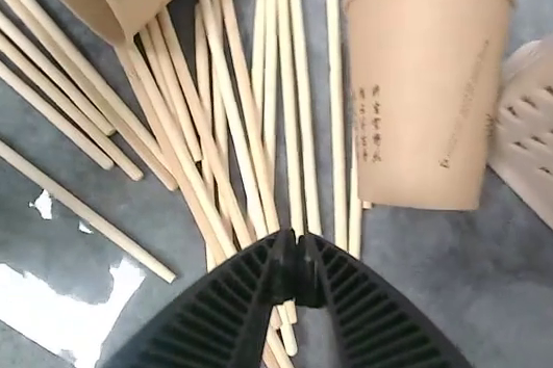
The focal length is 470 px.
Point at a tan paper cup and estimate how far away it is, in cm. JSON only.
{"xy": [428, 32], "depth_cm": 17.9}
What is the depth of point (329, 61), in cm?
24.4
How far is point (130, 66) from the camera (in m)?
0.23
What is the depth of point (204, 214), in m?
0.23
